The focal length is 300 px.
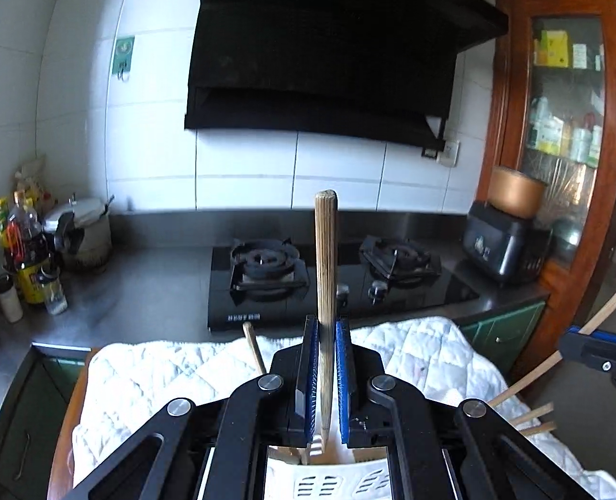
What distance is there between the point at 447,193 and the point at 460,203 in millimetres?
100

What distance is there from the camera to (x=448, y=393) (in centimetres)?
41.4

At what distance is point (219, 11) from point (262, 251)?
72.2cm

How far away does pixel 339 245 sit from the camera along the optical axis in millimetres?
1029

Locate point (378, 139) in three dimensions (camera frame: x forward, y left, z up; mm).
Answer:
(913, -230, 368)

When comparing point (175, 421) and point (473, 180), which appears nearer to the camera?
point (175, 421)

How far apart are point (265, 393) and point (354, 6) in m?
0.955

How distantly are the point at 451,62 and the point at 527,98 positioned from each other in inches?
15.53

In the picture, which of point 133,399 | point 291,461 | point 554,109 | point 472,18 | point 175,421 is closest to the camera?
point 175,421

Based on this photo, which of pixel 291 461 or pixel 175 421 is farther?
pixel 291 461

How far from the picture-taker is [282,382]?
0.079 m

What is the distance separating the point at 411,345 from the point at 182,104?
0.905m

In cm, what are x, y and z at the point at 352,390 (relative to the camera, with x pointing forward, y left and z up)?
(7.3, -1.1, -3.8)

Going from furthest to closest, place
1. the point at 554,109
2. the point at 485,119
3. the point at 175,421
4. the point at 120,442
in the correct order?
the point at 485,119 > the point at 554,109 > the point at 120,442 > the point at 175,421

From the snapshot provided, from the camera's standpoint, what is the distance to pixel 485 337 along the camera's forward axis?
74.1cm

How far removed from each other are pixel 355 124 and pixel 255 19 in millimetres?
462

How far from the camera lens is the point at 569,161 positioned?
74.4cm

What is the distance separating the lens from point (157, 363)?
16.97 inches

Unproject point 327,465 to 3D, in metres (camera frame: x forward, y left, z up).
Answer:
(0.190, -0.012, -0.173)

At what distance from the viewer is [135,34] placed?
24.67 inches

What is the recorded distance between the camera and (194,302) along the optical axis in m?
0.654

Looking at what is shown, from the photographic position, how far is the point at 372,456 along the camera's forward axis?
0.688 feet

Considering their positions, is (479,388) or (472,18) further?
(472,18)
